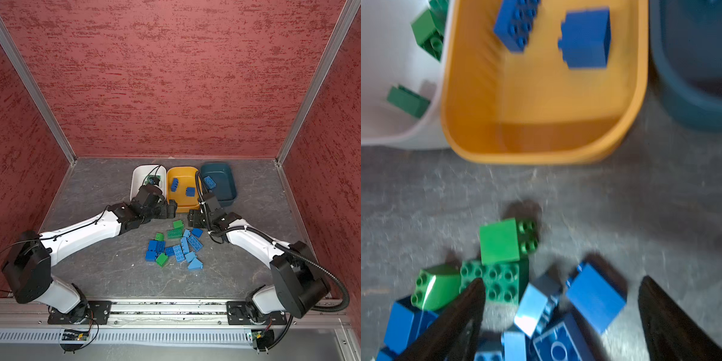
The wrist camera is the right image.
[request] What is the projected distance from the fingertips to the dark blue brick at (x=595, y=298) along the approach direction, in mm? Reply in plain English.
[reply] The dark blue brick at (x=595, y=298) lies ahead of the gripper tips, along the gripper axis, by 39 mm.
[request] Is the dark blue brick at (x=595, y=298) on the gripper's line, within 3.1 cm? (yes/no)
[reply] no
